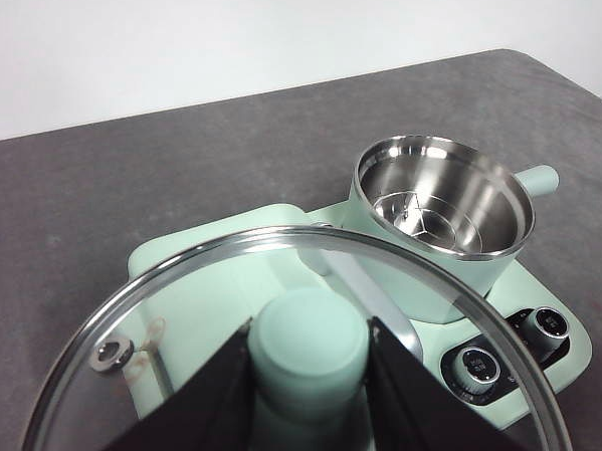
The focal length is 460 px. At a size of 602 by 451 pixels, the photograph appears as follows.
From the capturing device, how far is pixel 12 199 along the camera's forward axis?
52.2 cm

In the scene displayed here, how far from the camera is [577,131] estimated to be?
0.773m

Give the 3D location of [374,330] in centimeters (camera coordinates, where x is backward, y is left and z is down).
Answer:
(-11.0, -1.8, 2.6)

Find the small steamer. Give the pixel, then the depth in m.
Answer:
(442, 221), 0.462 m

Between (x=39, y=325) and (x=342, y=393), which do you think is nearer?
(x=342, y=393)

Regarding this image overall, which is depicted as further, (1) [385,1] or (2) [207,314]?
(1) [385,1]

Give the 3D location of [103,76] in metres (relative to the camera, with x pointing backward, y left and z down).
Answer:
(-0.602, 0.257, -0.193)

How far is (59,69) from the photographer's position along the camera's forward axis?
56.9 centimetres

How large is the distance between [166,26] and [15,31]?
17.0 cm

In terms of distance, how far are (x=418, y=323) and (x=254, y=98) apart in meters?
0.473

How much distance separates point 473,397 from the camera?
1.133 ft

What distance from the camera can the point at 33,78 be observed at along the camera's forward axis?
0.561 m

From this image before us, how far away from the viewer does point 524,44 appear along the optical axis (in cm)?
100.3

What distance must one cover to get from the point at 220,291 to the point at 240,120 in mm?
520

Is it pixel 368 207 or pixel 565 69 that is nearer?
pixel 368 207

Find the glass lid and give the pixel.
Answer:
(183, 287)

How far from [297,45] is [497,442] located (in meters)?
0.719

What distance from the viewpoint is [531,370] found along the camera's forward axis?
0.499 feet

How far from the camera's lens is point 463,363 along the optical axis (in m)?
0.350
